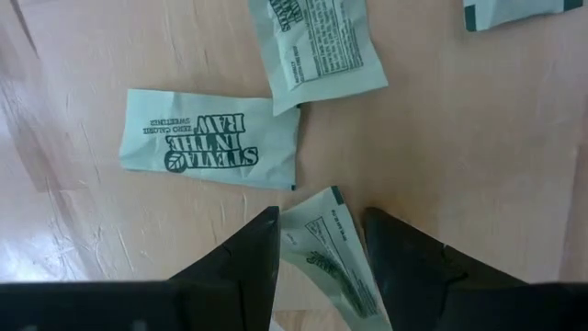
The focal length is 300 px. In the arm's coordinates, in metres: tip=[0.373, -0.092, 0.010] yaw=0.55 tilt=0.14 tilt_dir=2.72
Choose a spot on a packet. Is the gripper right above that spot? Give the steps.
Packet: pixel (323, 221)
Where the gripper would land: (324, 220)
Gap right in the picture: about 0.001 m
Gap up in the picture: about 0.001 m
Picture right, in the arm's axes = (cos(yaw), sin(yaw)) = (cos(0.55), sin(0.55)) = (0.853, 0.523)
Picture up, in the arm's axes = (-sin(yaw), cos(yaw)) = (-0.523, 0.853)
Move = gap right * picture right + gap up * picture up = 0.001 * (0.853, 0.523) + 0.001 * (-0.523, 0.853) = (0.000, 0.001) m
Target = tip + move = (0.373, -0.092) + (0.000, 0.001) = (0.373, -0.091) m
Distance to move = sqrt(0.000^2 + 0.001^2) = 0.001 m
Lined up (within 0.02 m)? 0.001 < 0.02, so yes
